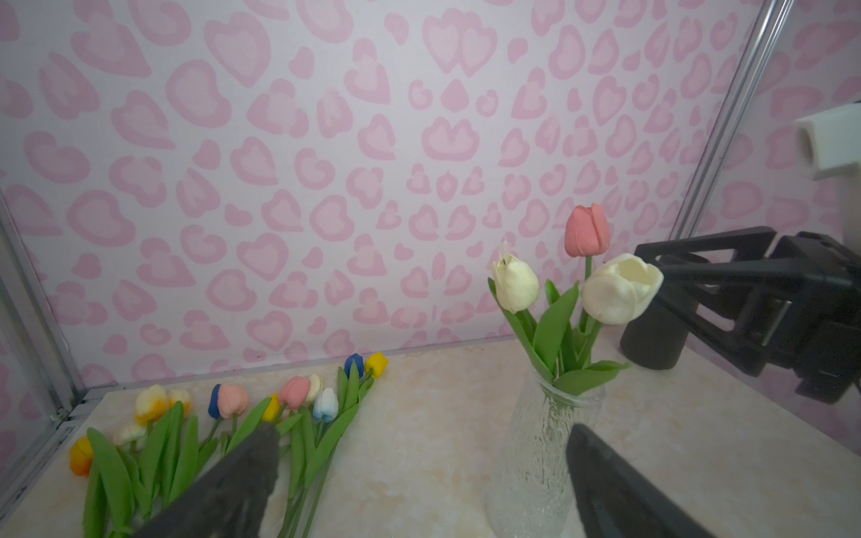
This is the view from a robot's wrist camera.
Query: If the items were listed from top to bottom as they appear in the image, would the cream tulip at pixel (620, 288) come after the leaf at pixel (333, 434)?
Result: no
Query: If the leaf stays put and the pink tulip at pixel (587, 230) is nudged so they separate, which way is the pink tulip at pixel (587, 230) nudged, left or right, as the camera sees it?
Result: right
Query: If the image were mirrored left-to-right, which side would the pink tulip at pixel (587, 230) be on relative to the leaf, right or left?
Result: left
Query: If the frame stays fixed, which way must the picture move to put the cream tulip at pixel (620, 288) in the centre, left or right?
Result: left
Query: Which vertical rule-of-thirds line is the cream tulip at pixel (620, 288) farther from: right or left?
Result: left
Query: First claim: the pink tulip at pixel (587, 230) is not nearer the camera than the cream tulip at pixel (620, 288). Second claim: the cream tulip at pixel (620, 288) is not nearer the camera than the pink tulip at pixel (587, 230). Which is accurate, the first claim or the second claim?
Result: the first claim
